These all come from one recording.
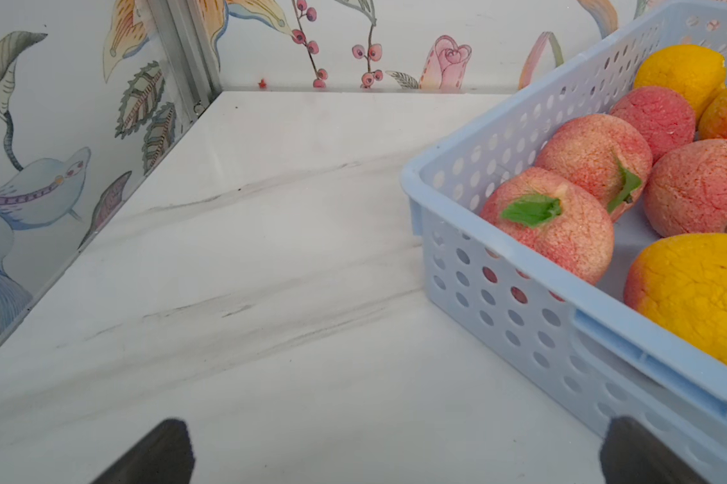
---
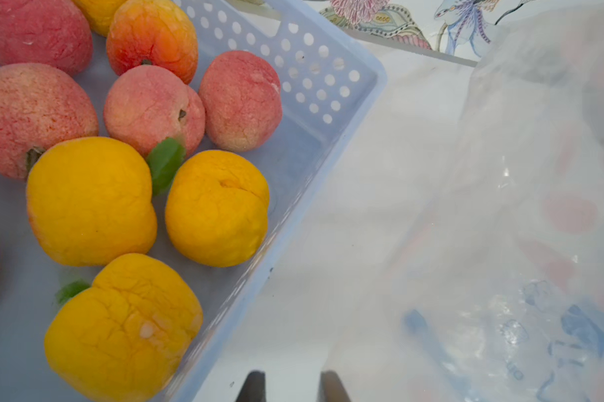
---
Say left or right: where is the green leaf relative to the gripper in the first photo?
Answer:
right
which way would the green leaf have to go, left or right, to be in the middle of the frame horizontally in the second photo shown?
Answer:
right
